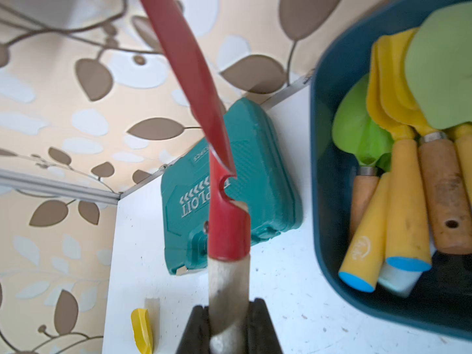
Prompt: Does hugging the left side of the frame give less or more clearance from the yellow shovel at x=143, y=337 than hugging the right side?
(A) less
(B) more
Response: A

Prompt: With y growing downward, would a filter keeping objects whose y is smaller than the y of the pale wooden handle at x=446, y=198 keep the yellow shovel?
(A) no
(B) yes
Response: A

Prompt: Seen from the camera, which direction should I sweep my arm to get from the yellow shovel over to the pale wooden handle: left or right?
(A) right
(B) left
Response: A

Prompt: If the arm drove the camera straight at either of the pale wooden handle or the yellow shovel at the same speed, which would leave less time to stop before impact?
(A) the yellow shovel
(B) the pale wooden handle
Response: B

